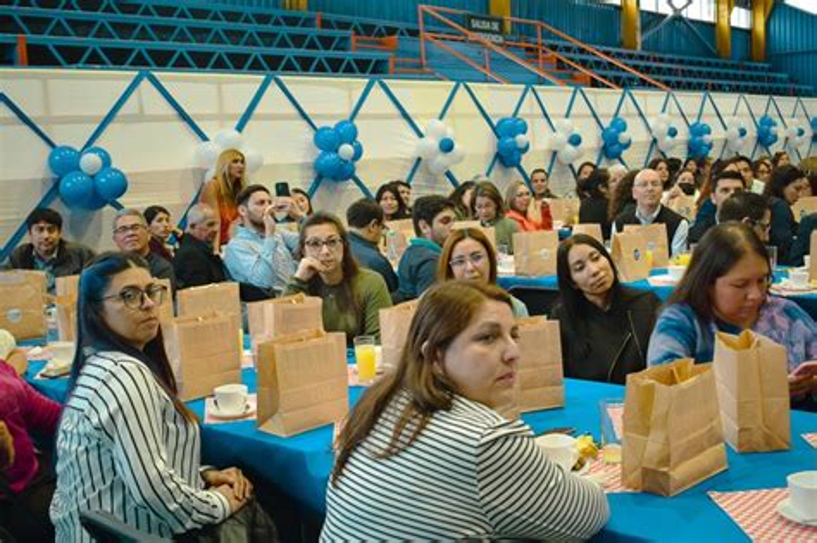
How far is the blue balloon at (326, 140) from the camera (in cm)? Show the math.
Edge pixels: (313, 138), (339, 138)
True size: about 27.6 cm
Size in pixels = 339 - 313 = 26 px
Focal length: about 870 px
Distance from the camera = focal length * true size / size in pixels = 870 * 27.6 / 26 = 923.5 cm
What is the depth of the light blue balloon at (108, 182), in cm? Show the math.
Edge pixels: (93, 184), (128, 184)
True size: about 28.4 cm
Size in pixels = 128 - 93 = 35 px
Distance from the camera = focal length * true size / size in pixels = 870 * 28.4 / 35 = 705.9 cm
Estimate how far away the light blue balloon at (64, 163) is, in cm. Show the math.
Edge pixels: (47, 161), (79, 161)
True size: about 25.7 cm
Size in pixels = 79 - 47 = 32 px
Distance from the camera = focal length * true size / size in pixels = 870 * 25.7 / 32 = 698.7 cm
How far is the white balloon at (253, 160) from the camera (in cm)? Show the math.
Edge pixels: (251, 148), (251, 173)
True size: about 23.1 cm
Size in pixels = 173 - 148 = 25 px
Distance from the camera = focal length * true size / size in pixels = 870 * 23.1 / 25 = 803.9 cm
